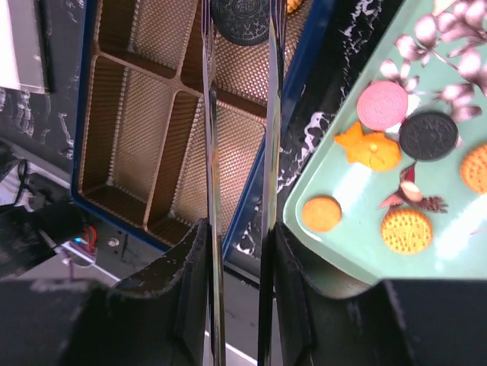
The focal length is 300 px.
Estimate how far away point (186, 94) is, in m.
0.300
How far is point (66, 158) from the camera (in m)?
0.453
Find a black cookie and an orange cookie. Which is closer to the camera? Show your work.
Black cookie: pixel (428, 133), depth ≈ 26.3 cm
Orange cookie: pixel (322, 211), depth ≈ 33.0 cm
Depths: 26.3 < 33.0
Answer: black cookie
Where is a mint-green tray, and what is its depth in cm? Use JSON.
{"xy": [354, 247], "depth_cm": 33.8}
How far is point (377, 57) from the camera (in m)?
0.262
